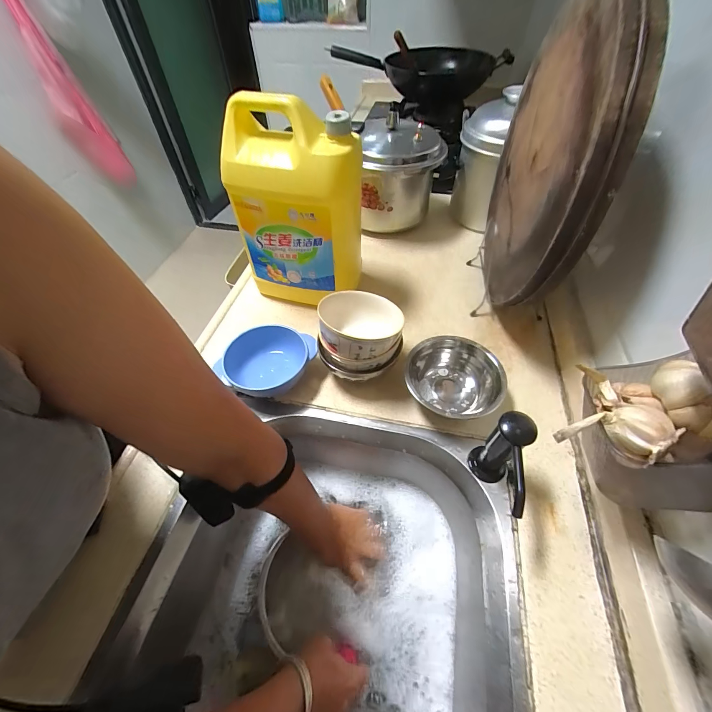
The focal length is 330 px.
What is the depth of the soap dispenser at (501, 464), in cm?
35.4
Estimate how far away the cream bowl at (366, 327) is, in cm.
44.7
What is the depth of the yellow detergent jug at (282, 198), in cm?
51.4
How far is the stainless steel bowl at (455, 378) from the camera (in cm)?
45.6
